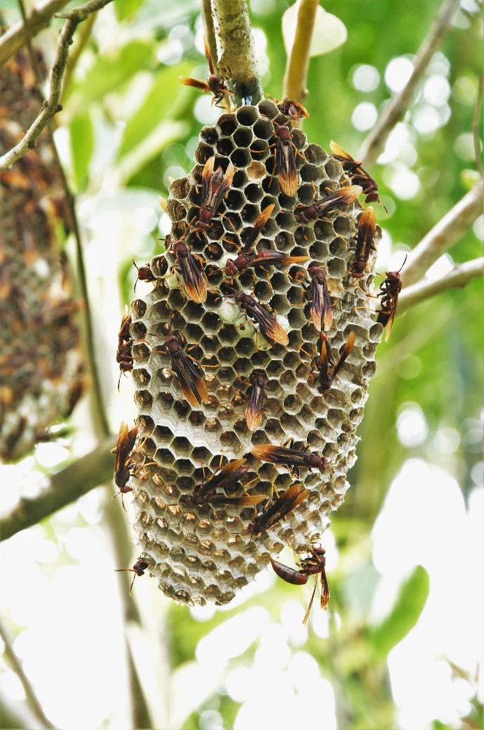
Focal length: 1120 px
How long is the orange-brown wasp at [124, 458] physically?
2.4 cm.
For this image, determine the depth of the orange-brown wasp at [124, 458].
31.9 cm.
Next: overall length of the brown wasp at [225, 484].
2.1 cm.
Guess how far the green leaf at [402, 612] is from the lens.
49.4 cm.
